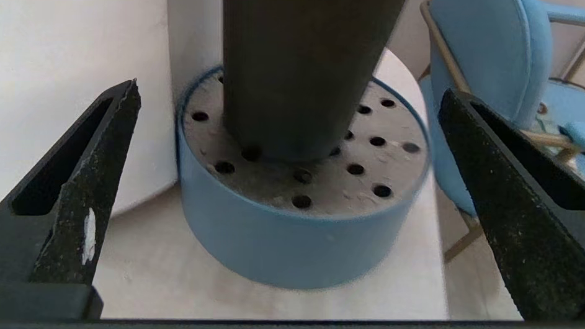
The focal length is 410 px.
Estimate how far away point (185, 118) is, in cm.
18.7
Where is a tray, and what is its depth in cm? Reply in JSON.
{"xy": [291, 249], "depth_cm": 15.7}
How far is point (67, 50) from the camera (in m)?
0.129
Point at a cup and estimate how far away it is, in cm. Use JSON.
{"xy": [315, 5], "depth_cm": 12.7}
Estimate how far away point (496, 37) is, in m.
0.617
